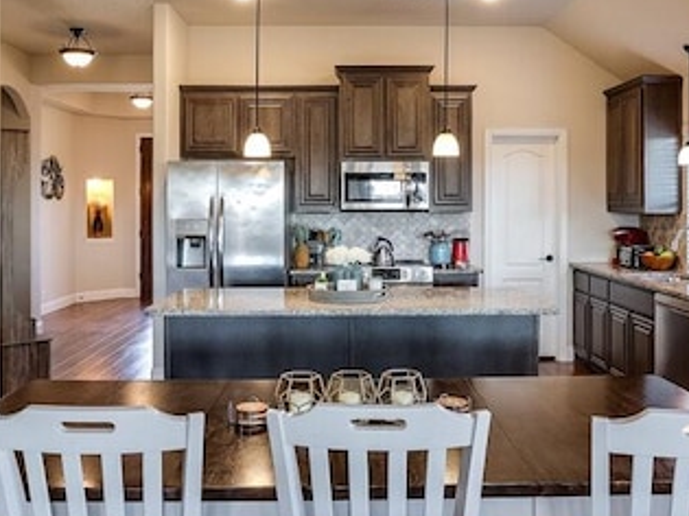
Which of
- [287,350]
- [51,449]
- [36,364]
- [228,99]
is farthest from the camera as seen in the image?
[228,99]

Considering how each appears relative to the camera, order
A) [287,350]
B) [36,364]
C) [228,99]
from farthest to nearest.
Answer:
[228,99]
[36,364]
[287,350]

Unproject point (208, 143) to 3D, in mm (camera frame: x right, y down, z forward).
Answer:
(-1118, -963, 6511)

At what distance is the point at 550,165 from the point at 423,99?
57.5 inches

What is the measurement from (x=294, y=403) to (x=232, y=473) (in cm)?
37

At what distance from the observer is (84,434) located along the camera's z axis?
1.58m

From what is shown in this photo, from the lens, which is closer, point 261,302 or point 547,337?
point 261,302

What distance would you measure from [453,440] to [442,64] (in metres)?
5.67

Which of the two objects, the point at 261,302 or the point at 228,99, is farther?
the point at 228,99

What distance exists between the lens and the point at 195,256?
5925 millimetres

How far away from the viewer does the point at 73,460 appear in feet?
5.26

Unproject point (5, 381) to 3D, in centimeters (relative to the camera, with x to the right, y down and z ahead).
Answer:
(-220, 80, 525)

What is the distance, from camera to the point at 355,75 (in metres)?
6.35

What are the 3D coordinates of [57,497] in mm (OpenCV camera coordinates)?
(-628, 527, 1775)

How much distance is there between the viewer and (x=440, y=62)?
6786 mm

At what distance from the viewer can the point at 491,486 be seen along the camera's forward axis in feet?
5.61

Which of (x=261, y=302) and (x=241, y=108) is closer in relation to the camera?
(x=261, y=302)

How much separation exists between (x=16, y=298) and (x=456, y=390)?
6861 millimetres

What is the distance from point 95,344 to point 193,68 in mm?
3166

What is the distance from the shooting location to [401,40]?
22.1 feet

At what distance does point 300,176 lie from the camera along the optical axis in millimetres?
6502

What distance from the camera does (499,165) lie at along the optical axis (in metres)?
6.98

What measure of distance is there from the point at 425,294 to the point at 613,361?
2295 mm
